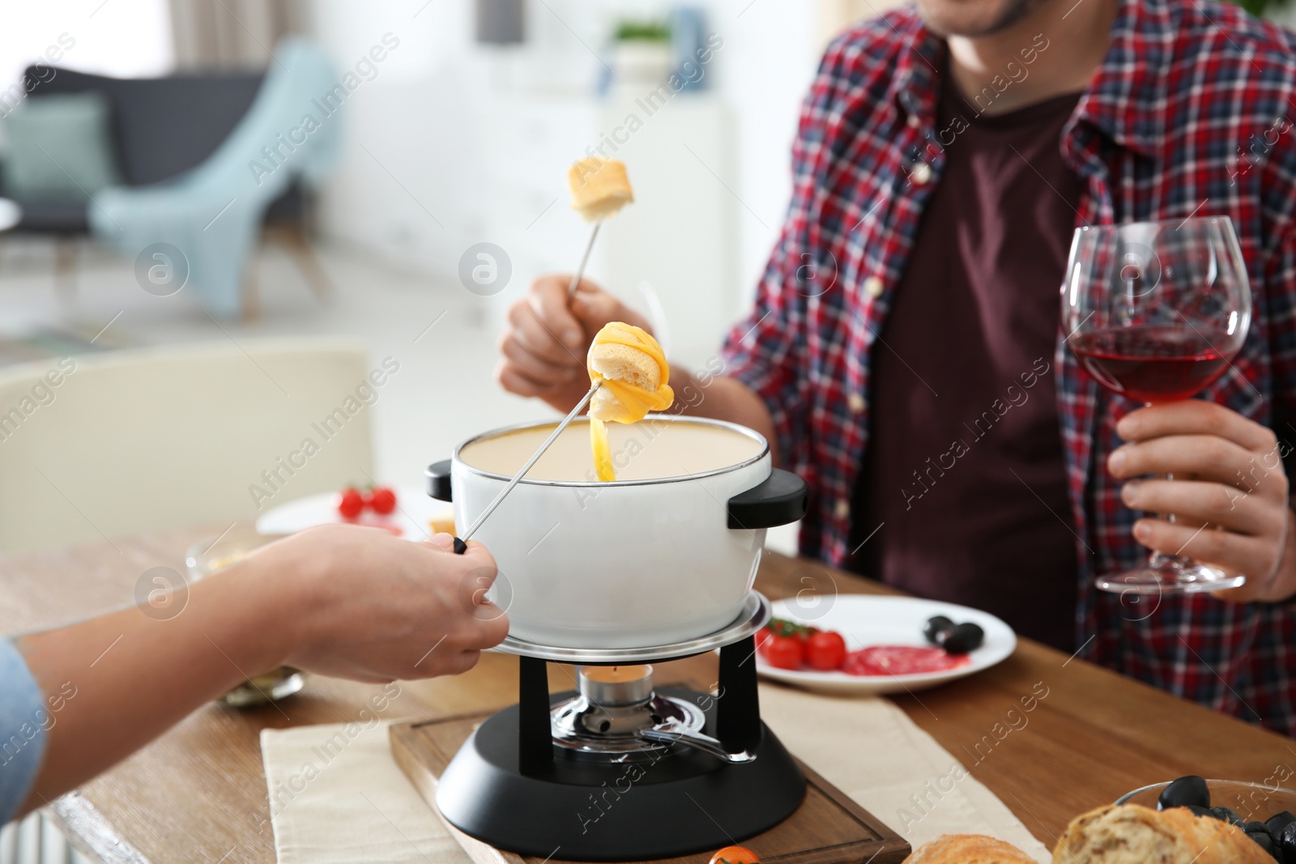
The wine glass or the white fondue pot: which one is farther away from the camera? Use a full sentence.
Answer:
Comparing how far the wine glass and the white fondue pot are from the camera, the farther is the wine glass.
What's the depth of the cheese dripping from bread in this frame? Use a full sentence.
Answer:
The cheese dripping from bread sits 1.04 m from the camera.
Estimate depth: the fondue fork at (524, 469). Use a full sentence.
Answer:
The camera is separated from the fondue fork at (524, 469) by 1.01 m.
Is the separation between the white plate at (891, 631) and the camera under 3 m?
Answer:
Yes.
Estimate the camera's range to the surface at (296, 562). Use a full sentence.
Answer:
The surface at (296, 562) is at a depth of 0.97 m.
